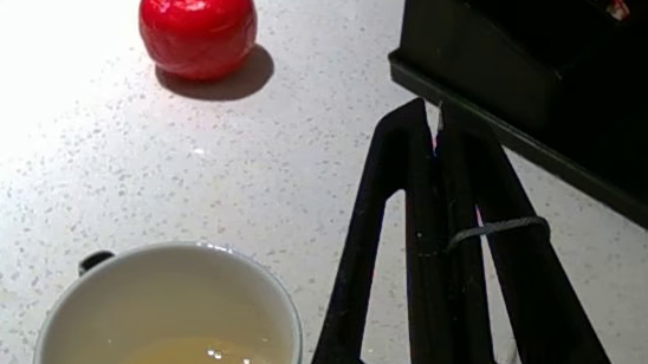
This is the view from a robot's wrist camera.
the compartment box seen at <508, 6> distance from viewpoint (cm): 49.4
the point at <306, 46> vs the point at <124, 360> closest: point at <124, 360>
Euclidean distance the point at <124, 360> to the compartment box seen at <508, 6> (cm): 33.0
